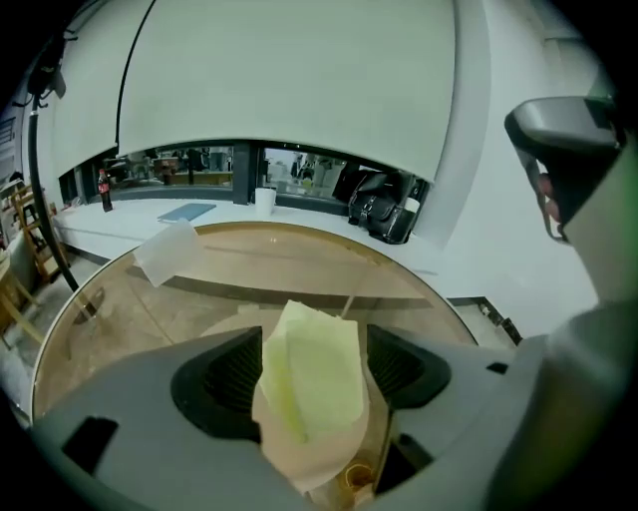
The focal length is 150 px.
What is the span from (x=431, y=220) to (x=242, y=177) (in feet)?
3.06

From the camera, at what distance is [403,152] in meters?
0.53

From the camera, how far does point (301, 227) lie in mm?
374

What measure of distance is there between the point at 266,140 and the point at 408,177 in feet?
1.88

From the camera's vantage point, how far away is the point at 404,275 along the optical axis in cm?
21.0

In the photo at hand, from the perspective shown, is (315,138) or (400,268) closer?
(400,268)

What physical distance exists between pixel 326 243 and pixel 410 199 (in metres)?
0.40

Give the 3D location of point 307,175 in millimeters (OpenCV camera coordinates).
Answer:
(-59, -478, 834)

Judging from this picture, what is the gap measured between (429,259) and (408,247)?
0.334ft

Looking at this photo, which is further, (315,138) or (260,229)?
(315,138)

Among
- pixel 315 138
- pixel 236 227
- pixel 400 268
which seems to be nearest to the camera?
pixel 400 268

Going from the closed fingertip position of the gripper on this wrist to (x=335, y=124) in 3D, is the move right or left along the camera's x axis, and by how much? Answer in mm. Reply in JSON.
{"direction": "right", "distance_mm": 61}

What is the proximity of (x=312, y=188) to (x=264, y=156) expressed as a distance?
1.078ft

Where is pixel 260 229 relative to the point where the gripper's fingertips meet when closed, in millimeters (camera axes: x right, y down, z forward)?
(-148, -118, 246)

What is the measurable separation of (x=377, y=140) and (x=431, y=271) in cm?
55.2

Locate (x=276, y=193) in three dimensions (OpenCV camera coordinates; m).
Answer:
(-0.213, -0.326, 0.742)

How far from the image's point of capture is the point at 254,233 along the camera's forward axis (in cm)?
34.4

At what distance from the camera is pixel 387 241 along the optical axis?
0.56 m

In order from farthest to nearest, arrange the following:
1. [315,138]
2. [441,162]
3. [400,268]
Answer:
[441,162] > [315,138] > [400,268]

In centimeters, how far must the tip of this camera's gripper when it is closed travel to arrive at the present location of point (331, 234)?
28.0

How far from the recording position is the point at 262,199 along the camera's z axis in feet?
1.79

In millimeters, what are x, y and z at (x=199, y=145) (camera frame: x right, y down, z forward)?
(-547, -514, 500)

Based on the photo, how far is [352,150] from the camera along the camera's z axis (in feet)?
1.71

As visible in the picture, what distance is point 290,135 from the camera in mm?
479

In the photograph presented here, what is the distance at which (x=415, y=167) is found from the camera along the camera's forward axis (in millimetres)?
558
